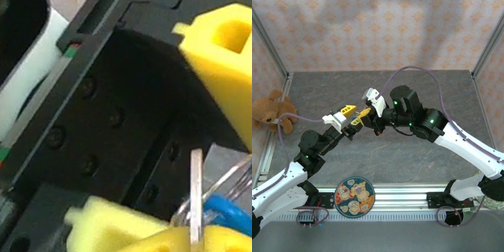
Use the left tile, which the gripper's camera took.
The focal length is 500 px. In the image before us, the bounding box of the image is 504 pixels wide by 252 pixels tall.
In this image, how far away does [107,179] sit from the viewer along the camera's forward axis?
0.151 m

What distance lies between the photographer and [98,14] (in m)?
0.156

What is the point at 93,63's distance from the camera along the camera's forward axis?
138 mm

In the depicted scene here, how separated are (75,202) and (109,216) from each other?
1.0 cm

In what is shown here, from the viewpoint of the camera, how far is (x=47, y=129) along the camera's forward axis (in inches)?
5.22

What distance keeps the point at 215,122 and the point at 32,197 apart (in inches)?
2.40

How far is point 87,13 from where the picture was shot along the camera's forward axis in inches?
6.13

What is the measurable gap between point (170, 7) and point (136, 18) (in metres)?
0.010

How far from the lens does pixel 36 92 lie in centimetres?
15.4

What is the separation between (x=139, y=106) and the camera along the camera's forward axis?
154 millimetres

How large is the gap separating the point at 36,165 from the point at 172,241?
5.5 cm

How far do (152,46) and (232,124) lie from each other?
3.6cm

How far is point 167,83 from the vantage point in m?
0.155

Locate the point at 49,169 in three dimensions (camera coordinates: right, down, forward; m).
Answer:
(-0.019, 0.011, 0.136)

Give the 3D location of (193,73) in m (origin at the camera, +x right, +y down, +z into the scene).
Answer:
(0.019, -0.015, 0.138)

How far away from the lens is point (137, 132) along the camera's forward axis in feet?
0.510

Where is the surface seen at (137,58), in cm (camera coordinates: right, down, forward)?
(0.4, -2.0, 14.8)
